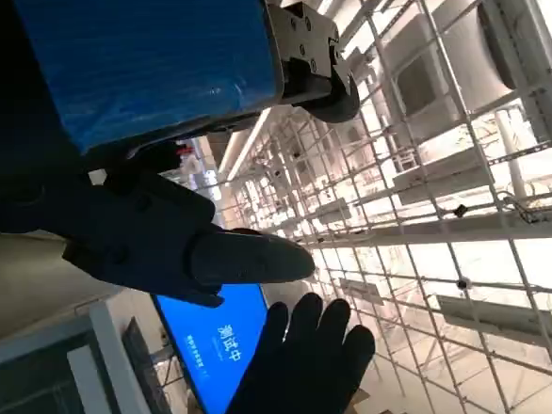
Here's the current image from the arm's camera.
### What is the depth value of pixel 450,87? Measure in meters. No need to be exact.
roughly 2.44 meters

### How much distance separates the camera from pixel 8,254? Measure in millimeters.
roughly 1833 millimeters

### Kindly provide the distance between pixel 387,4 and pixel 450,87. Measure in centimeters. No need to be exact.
roughly 91 centimeters

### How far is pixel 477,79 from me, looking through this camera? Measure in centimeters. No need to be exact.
roughly 228 centimeters

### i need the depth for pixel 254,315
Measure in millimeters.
roughly 1268 millimeters

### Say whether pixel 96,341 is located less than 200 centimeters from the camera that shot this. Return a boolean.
true

